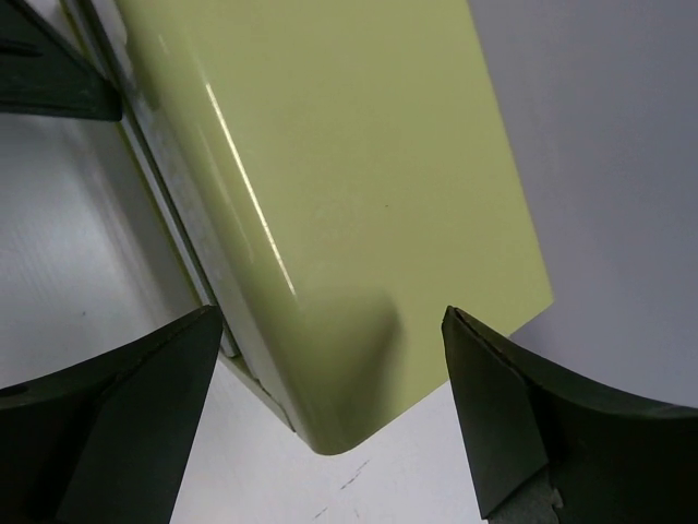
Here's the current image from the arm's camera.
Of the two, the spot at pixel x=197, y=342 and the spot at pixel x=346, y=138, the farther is the spot at pixel x=346, y=138.
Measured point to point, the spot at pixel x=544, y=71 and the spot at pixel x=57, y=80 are 338 mm apart.
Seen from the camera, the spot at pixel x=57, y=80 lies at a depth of 169 mm.
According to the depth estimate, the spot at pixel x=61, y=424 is 68 mm from the camera.
